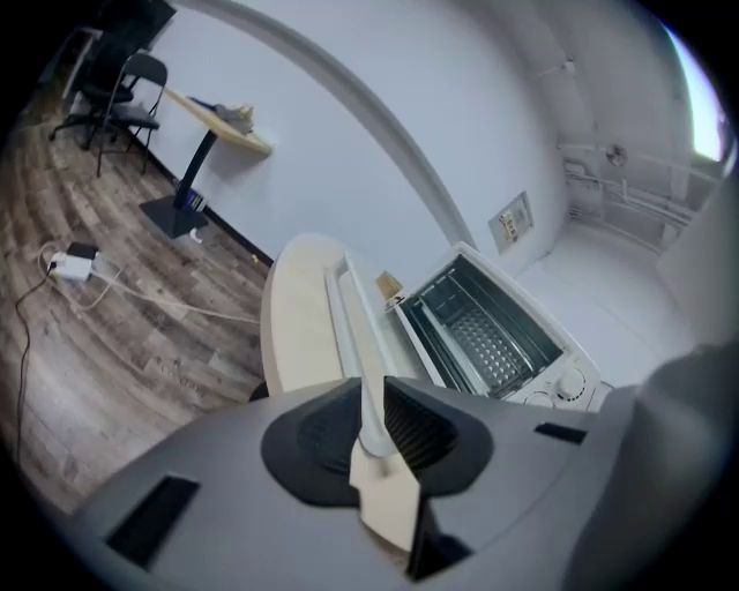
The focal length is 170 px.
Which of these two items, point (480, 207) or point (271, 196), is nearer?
point (271, 196)

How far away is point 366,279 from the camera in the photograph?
0.527 metres

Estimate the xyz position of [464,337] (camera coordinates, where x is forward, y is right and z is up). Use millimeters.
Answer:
(525, 310, -143)

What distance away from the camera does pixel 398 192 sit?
118.8 centimetres

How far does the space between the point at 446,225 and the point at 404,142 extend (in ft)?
2.444

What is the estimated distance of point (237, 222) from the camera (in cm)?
109.6

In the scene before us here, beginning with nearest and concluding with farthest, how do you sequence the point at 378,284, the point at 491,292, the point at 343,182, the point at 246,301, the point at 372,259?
the point at 491,292, the point at 378,284, the point at 246,301, the point at 343,182, the point at 372,259

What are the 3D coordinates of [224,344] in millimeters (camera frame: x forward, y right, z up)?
(690, -718, -247)

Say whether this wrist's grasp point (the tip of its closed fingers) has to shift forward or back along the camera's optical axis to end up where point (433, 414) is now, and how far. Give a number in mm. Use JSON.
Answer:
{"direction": "back", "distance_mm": 45}

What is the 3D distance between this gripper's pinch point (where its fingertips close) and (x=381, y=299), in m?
0.396

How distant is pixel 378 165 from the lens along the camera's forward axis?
106.7cm

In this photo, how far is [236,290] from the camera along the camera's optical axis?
3.075 feet

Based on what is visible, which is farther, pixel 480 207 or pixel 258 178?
pixel 480 207

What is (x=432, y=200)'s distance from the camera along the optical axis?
1248 millimetres

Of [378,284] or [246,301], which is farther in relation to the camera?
[246,301]

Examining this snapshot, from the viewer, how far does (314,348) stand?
16.7 centimetres

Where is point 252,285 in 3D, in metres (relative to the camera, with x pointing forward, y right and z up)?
(1.069, -0.820, 0.061)

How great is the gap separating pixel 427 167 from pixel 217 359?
1.695 m

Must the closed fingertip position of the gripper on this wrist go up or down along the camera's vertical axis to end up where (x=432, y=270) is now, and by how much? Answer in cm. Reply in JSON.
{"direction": "up", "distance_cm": 11.4}

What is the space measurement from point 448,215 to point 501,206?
19.67 inches

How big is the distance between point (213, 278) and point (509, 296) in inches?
52.67

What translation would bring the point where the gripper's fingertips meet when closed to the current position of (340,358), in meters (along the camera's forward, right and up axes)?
(0.077, -0.042, -0.018)

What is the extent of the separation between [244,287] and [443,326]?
3.878 feet

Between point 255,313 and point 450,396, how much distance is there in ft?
3.835

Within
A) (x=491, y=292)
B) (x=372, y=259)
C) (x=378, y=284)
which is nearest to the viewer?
(x=491, y=292)

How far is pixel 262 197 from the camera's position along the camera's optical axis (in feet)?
3.442

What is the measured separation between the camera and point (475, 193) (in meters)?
1.124
